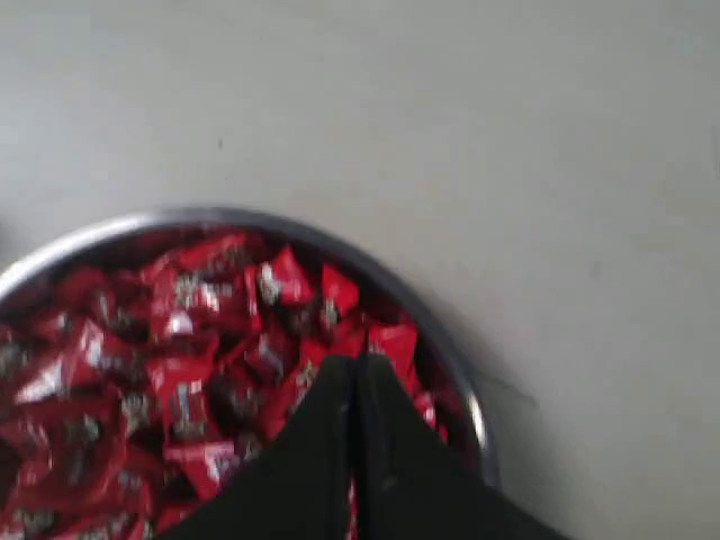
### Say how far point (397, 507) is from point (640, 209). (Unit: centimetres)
25.5

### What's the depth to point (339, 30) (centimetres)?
30.2

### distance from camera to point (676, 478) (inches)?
9.6

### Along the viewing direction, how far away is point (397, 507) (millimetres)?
64

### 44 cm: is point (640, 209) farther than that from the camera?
no

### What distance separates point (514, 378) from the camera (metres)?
0.253

